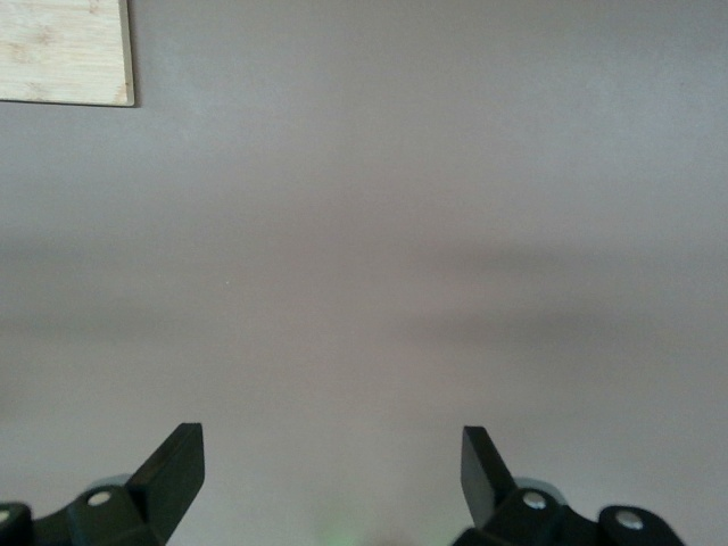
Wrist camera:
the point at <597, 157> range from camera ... 21 in
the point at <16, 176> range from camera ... 21 in
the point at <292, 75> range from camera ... 20 in
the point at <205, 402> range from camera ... 24 in
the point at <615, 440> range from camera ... 25 in
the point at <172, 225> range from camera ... 21 in
